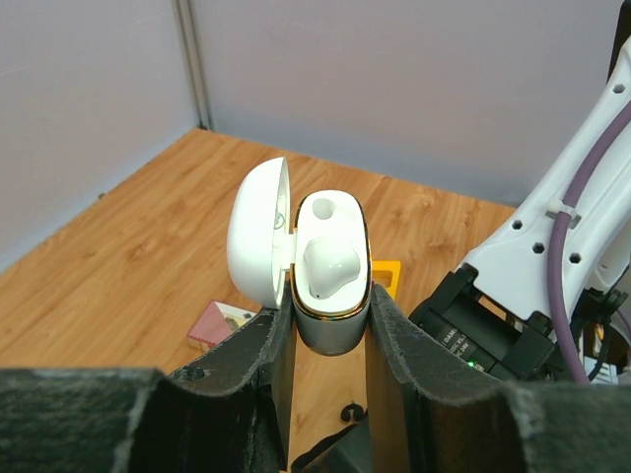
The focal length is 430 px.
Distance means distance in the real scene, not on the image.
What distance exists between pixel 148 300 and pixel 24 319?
6.30 inches

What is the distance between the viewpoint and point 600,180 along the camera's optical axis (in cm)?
21.9

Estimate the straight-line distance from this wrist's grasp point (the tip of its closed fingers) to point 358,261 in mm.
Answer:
35

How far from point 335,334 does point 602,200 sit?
0.602 ft

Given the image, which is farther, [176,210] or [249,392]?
[176,210]

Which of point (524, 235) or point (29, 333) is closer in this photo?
point (524, 235)

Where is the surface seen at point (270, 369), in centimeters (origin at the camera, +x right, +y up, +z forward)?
(-0.8, -2.4, 7.8)

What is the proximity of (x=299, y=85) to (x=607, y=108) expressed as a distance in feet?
2.289

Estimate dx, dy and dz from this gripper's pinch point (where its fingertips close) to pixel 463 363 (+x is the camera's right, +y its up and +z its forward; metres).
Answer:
(0.023, -0.006, -0.067)

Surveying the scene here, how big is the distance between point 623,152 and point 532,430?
24.4cm

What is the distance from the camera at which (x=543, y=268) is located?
221mm

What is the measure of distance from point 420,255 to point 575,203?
0.463 metres

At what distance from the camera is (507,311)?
0.224 meters

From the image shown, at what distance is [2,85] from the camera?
0.604 metres

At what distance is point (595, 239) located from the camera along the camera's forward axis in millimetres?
214

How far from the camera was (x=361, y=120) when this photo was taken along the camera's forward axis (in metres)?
0.849

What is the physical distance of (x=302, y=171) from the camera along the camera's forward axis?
84.6cm

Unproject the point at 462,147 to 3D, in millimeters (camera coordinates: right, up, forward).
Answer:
(279, 169, 793)

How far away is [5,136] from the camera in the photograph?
2.049 feet

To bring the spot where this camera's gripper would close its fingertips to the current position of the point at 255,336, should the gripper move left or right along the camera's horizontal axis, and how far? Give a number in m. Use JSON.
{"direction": "left", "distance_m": 0.019}

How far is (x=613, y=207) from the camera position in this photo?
0.214m

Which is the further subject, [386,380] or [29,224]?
[29,224]

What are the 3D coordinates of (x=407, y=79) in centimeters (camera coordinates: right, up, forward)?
(16.5, 28.1, 75.6)

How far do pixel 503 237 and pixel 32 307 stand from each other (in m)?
0.627

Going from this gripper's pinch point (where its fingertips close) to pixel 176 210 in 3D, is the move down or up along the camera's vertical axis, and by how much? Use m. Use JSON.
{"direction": "up", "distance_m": 0.064}

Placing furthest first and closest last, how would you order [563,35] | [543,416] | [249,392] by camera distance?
[563,35], [249,392], [543,416]

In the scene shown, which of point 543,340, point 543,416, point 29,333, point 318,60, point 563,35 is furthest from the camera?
point 318,60
